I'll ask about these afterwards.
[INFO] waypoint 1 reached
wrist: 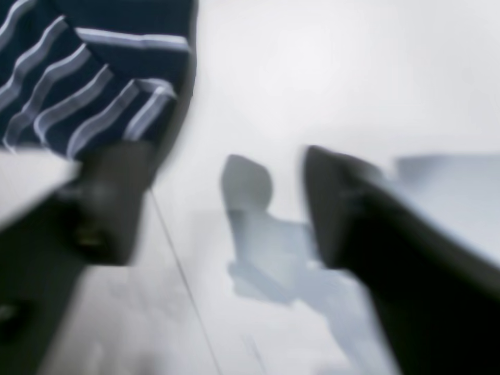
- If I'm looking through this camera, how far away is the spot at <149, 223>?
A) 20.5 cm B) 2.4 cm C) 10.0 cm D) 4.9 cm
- A
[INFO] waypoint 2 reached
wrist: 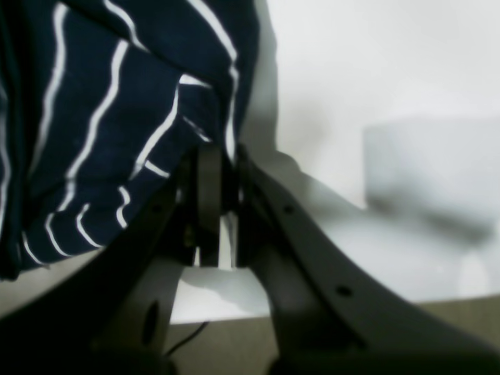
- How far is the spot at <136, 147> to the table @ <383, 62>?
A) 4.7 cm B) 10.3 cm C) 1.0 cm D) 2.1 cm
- B
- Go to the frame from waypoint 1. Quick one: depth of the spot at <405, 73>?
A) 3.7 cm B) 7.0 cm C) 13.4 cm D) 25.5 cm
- C
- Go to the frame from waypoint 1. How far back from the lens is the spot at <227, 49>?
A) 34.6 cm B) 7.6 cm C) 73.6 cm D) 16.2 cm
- D
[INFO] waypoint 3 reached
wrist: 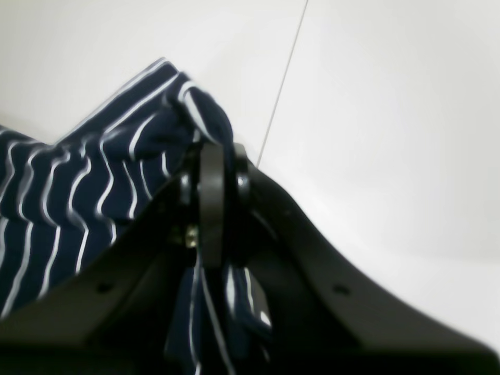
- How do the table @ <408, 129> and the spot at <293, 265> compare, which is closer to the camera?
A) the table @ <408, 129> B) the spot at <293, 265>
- B
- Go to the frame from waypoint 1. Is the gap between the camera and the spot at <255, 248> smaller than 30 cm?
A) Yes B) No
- A
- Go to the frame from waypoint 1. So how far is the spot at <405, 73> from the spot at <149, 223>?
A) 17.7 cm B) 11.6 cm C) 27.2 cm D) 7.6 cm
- A
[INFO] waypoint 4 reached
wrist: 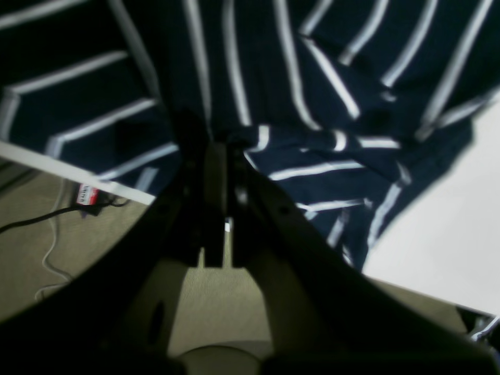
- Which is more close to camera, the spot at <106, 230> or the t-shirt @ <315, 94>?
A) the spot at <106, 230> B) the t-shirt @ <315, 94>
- B
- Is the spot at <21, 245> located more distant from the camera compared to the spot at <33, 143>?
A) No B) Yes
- B
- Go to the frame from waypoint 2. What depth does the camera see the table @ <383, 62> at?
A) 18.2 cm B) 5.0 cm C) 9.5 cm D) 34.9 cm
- C
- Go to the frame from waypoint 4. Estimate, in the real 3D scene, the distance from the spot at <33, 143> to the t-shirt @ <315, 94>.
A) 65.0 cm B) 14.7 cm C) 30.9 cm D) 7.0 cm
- B
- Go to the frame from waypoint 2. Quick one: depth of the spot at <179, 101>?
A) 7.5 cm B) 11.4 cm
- B
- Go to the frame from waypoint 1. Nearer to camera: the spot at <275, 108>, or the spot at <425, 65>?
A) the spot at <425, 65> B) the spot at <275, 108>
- A
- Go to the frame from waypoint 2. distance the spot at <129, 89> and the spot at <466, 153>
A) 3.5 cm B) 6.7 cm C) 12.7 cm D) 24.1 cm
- C
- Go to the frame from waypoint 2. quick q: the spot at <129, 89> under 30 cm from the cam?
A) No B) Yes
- B
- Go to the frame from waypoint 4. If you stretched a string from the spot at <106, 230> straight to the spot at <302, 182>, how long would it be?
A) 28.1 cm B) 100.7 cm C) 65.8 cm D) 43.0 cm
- B
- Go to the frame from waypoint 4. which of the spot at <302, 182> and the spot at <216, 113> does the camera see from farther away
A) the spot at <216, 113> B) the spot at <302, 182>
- B
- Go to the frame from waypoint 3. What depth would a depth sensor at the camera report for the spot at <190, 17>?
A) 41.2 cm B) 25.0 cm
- B
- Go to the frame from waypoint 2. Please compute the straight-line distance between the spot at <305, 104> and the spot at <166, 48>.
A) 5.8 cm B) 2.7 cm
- A
